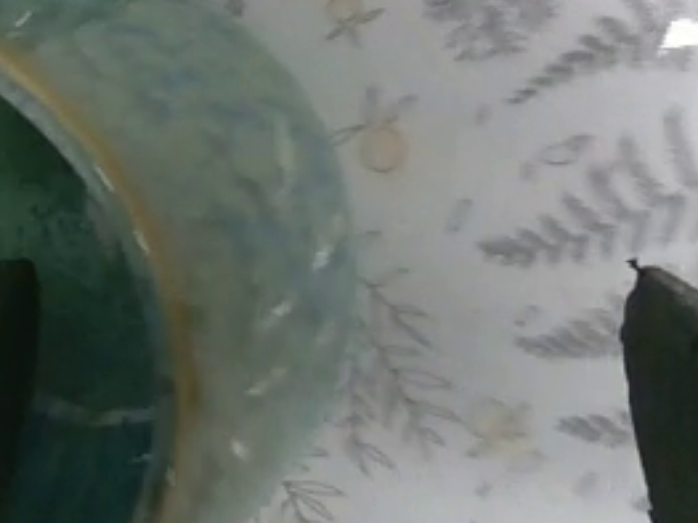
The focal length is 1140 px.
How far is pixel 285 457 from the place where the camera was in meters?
0.179

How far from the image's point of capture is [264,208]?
157 mm

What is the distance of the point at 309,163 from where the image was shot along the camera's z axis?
179 mm

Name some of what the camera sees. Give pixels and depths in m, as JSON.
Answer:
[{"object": "teal glazed mug", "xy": [6, 163], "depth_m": 0.221}]

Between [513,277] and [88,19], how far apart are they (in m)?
0.101

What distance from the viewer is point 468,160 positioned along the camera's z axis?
214 millimetres

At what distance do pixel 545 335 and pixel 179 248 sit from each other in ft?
0.331

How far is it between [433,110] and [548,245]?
33mm

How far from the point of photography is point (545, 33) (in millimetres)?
205

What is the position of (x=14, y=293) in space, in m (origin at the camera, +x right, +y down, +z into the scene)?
(-0.041, 0.004, 0.140)

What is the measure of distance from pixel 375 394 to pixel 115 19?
102mm

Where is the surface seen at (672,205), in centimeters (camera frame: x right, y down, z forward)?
(5.9, -1.0, 20.9)

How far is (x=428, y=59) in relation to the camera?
211mm

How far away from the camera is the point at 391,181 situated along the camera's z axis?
218 millimetres

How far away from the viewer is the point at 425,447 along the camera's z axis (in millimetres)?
231

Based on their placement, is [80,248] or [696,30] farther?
[80,248]

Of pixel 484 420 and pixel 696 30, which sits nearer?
pixel 696 30

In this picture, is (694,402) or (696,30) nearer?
(694,402)
